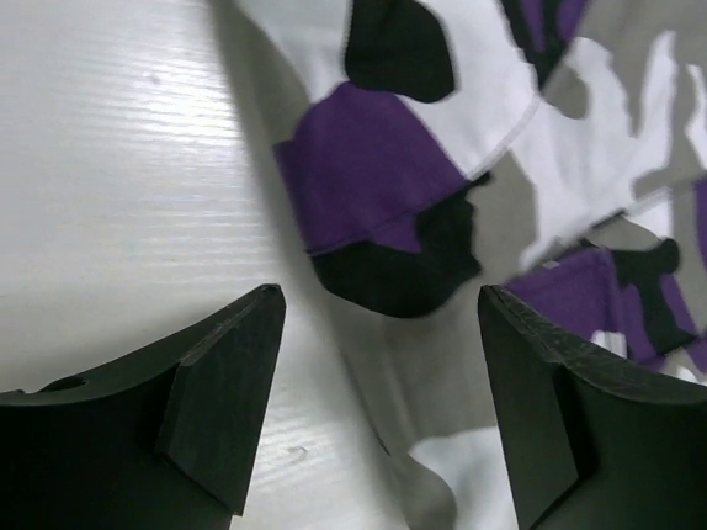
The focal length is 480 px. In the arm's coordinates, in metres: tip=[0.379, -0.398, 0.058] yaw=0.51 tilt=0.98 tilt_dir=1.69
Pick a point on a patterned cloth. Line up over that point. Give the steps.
Patterned cloth: at (407, 160)
Spot straight below the gripper: (352, 287)
Offset right in the image ~ 0.014 m
Offset up in the image ~ 0.042 m
Image right, in the arm's axes = (cos(yaw), sin(yaw)) = (cos(0.51), sin(0.51)) = (0.873, 0.488)
Image up, in the arm's axes = (-sin(yaw), cos(yaw)) = (-0.488, 0.873)
Move = offset right * image right + offset up * image up = 0.014 * (0.873, 0.488) + 0.042 * (-0.488, 0.873) = (-0.008, 0.043) m
Target = tip + move = (0.379, -0.398) + (-0.008, 0.043) = (0.371, -0.355) m
Length of the move = sqrt((-0.008)**2 + 0.043**2) = 0.044 m
Lined up before the move (within 0.02 m)? 0.044 >= 0.02, so no
